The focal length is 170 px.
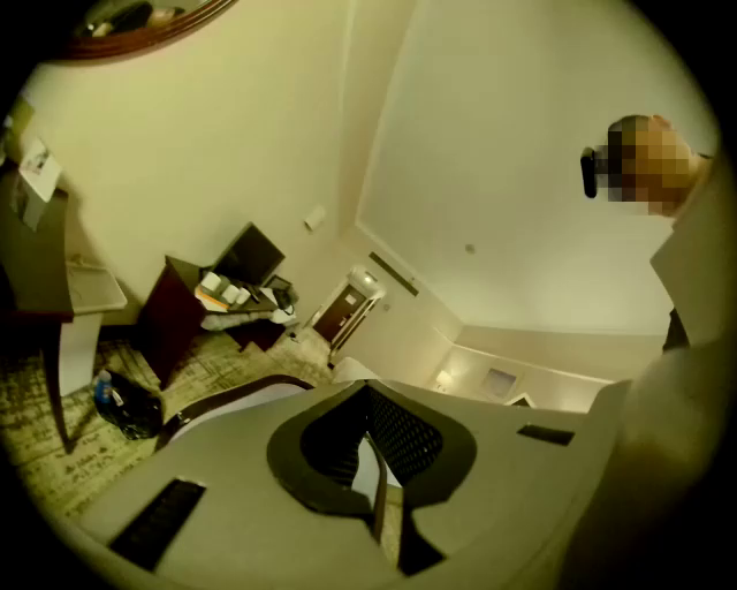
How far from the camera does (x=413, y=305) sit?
3862 millimetres

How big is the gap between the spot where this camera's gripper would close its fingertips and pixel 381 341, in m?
3.887

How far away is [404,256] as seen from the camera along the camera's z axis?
135.52 inches

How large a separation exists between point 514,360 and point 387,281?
114.08 inches

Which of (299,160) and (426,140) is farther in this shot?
(426,140)

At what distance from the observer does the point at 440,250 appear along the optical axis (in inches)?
104.22

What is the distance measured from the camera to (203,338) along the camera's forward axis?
1043 mm

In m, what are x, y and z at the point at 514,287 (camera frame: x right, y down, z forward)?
(2.213, -0.071, 2.089)

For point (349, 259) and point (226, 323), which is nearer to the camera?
point (226, 323)

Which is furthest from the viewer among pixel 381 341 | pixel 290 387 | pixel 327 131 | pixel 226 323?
pixel 381 341

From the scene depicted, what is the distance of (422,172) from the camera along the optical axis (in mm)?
1770

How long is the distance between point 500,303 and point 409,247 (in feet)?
6.251

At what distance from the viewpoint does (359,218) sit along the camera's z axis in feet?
10.332

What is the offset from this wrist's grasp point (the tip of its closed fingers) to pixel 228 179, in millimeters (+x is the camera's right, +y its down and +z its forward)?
(-748, -680, 613)

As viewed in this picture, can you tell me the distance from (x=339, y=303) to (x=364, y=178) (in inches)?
104.58

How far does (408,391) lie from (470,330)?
4.449 meters

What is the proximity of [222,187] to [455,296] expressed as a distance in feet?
12.470

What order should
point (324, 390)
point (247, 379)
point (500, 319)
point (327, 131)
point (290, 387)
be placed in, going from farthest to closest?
1. point (500, 319)
2. point (247, 379)
3. point (327, 131)
4. point (290, 387)
5. point (324, 390)

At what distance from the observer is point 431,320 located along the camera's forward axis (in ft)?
12.807

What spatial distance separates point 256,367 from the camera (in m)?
1.549

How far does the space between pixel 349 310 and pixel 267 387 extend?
11.164 feet

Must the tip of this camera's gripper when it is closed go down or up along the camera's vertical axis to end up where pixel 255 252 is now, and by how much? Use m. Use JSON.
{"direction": "up", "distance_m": 0.340}

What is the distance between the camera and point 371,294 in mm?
3831

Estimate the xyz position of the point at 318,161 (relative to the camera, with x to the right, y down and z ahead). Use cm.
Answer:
(-36.3, -107.3, 121.9)

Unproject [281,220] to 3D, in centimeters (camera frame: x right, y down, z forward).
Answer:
(-71.9, -63.6, 140.6)

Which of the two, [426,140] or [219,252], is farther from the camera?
[426,140]

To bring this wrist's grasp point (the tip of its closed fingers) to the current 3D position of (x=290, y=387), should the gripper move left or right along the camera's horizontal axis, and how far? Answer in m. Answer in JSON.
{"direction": "left", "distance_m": 0.340}
